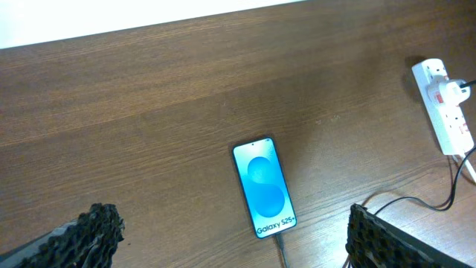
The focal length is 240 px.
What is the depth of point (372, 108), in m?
0.495
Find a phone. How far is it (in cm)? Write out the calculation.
Pixel: (255, 155)
Edge pixels: (251, 142), (277, 231)
Size in the image = √((277 - 251)² + (231 - 142)²) = 93 px
True size ≈ 15.6 cm
Distance = focal length · true size / size in the image = 240 · 15.6 / 93 = 40.3 cm
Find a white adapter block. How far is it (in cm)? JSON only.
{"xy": [454, 135], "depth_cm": 49.6}
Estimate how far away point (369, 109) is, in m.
0.493
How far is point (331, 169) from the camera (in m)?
0.453
